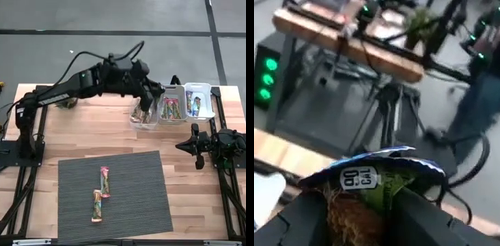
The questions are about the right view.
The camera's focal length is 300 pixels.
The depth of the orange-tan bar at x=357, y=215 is 3.5 inches.
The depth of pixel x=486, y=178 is 100.2 inches.
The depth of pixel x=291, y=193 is 23.7 inches.
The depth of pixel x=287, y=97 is 74.3 inches.
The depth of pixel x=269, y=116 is 67.5 inches.
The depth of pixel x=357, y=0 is 75.5 inches.
